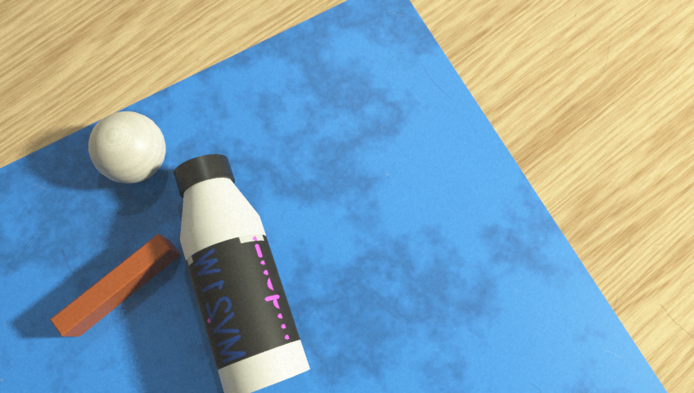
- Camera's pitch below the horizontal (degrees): 76
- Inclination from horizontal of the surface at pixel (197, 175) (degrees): 4
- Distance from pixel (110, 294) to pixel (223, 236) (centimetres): 7
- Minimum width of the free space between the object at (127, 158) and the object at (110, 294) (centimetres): 3
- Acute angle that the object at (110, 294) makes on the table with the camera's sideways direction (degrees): 41
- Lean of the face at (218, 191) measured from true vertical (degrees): 58
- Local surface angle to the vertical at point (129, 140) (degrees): 66
